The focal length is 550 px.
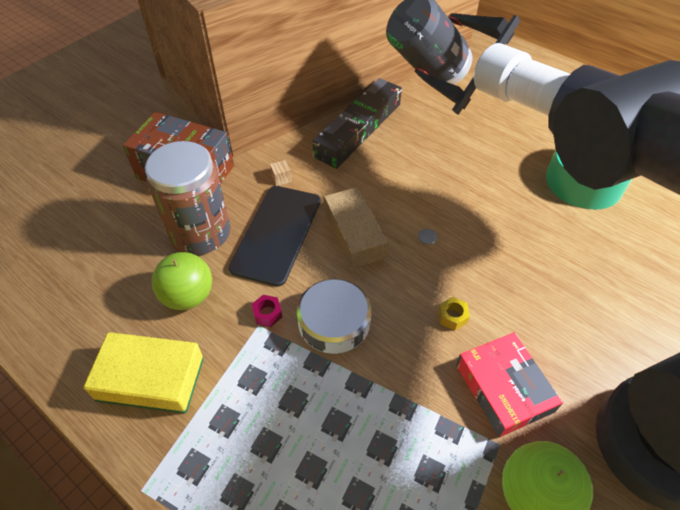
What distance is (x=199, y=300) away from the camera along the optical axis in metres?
0.641

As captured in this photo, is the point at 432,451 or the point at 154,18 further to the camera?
the point at 154,18

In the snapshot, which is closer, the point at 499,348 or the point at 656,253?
the point at 499,348

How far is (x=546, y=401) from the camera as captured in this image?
56.7 cm

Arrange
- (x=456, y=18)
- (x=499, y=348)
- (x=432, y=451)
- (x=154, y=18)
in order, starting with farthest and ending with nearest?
(x=154, y=18), (x=456, y=18), (x=499, y=348), (x=432, y=451)

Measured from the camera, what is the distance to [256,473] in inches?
21.71

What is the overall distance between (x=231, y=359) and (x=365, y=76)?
499 millimetres

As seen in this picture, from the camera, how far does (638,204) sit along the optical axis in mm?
768

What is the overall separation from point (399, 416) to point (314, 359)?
0.113m

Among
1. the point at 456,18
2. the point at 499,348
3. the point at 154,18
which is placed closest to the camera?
the point at 499,348

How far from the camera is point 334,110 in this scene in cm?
88.5

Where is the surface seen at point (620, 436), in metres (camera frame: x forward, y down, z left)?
(0.538, 0.177, -0.274)

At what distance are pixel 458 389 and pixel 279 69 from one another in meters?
0.486

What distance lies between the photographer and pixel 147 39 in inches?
39.94

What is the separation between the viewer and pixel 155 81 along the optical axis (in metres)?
0.939

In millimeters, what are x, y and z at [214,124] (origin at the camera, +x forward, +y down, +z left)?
(814, -193, 185)

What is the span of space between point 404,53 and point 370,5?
14.3 centimetres

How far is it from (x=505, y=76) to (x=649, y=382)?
13.83 inches

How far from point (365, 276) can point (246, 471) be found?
26.9cm

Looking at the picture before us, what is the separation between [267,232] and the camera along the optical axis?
2.388 ft

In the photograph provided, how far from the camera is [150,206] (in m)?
0.767

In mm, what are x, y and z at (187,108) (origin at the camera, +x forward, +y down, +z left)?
(895, -238, 248)

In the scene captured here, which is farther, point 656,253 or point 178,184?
point 656,253
